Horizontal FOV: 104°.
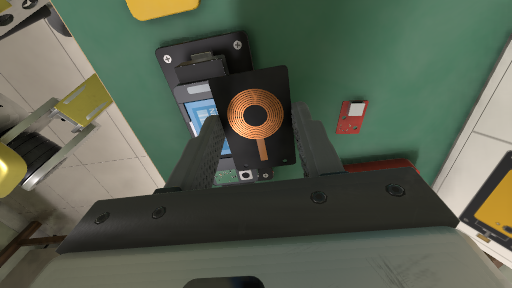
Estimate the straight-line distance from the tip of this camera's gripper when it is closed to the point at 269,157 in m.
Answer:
0.037

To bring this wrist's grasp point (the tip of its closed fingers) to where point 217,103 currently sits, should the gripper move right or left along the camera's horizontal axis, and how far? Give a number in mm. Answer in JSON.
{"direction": "left", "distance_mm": 28}

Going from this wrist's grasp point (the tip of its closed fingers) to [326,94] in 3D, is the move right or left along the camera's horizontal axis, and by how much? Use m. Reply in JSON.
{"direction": "right", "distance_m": 0.071}

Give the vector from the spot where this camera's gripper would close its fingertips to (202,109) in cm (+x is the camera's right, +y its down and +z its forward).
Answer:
(-4.8, -1.3, 2.8)

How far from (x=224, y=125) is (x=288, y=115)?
0.049 metres

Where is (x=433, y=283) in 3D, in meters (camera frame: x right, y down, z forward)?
(0.033, 0.026, 0.038)

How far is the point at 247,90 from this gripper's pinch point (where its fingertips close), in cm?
2.5

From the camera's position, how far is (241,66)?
18.2 centimetres

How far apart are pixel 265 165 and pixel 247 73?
80 mm

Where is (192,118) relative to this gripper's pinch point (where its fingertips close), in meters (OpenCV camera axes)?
(-0.059, -0.006, 0.034)

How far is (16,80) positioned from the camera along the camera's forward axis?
1.029 metres

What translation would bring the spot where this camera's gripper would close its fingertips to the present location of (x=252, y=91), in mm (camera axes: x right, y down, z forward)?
(-3, -18, -15)

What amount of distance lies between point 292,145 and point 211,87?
0.250 ft

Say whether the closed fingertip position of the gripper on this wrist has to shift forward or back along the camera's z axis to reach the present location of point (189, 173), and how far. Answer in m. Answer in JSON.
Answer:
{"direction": "back", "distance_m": 0.053}

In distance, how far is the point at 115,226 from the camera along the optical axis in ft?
0.209

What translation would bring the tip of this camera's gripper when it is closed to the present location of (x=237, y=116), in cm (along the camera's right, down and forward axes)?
(-1.4, -0.2, -0.3)

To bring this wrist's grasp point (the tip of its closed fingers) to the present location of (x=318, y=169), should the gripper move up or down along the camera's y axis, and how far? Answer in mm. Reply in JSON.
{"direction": "down", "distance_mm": 29}

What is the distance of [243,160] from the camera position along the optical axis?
6.82 inches

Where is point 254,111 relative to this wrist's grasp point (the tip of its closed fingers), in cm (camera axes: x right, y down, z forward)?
(-0.1, -0.6, -0.6)

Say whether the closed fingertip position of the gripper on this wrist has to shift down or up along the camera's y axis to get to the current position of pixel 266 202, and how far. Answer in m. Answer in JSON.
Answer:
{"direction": "down", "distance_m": 0.035}
